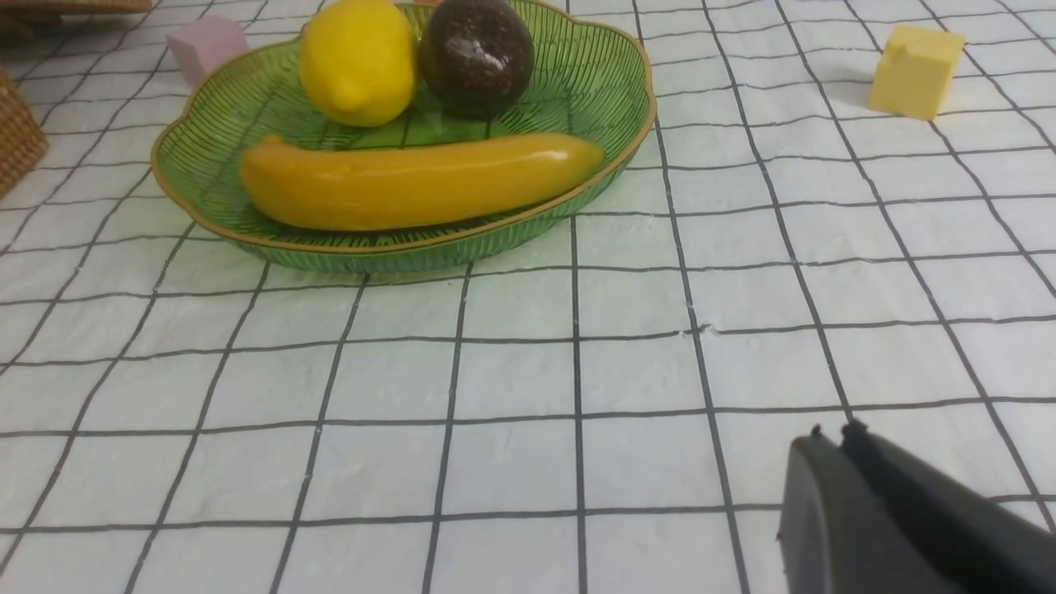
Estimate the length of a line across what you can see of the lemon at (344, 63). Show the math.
Physical span ≈ 6.0 cm
Opposite edges: (299, 63), (416, 63)
Span in pixels = 416 - 299 = 117 px
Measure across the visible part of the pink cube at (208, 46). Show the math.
Physical span ≈ 4.9 cm
Opposite edges: (177, 62), (241, 30)
Span in pixels = sqrt((241 - 177)^2 + (62 - 30)^2) = 72 px
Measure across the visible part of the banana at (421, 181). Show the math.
Physical span ≈ 3.6 cm
Opposite edges: (421, 148), (422, 226)
Span in pixels = sqrt((422 - 421)^2 + (226 - 148)^2) = 78 px
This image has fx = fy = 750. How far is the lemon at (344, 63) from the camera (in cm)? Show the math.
Depth = focal length * physical span / span in pixels = 750 * 6.0 / 117 = 38.5 cm
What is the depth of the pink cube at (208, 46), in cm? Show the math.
Depth = focal length * physical span / span in pixels = 750 * 4.9 / 72 = 51.0 cm
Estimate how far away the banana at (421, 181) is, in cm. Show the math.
Depth = focal length * physical span / span in pixels = 750 * 3.6 / 78 = 34.6 cm
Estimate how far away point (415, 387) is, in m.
0.29
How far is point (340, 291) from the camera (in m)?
0.34
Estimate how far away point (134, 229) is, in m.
0.39
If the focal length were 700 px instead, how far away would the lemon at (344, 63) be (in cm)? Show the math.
Depth = focal length * physical span / span in pixels = 700 * 6.0 / 117 = 35.9 cm
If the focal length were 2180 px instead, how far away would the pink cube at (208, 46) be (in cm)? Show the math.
Depth = focal length * physical span / span in pixels = 2180 * 4.9 / 72 = 148.4 cm
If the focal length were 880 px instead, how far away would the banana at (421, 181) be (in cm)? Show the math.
Depth = focal length * physical span / span in pixels = 880 * 3.6 / 78 = 40.6 cm
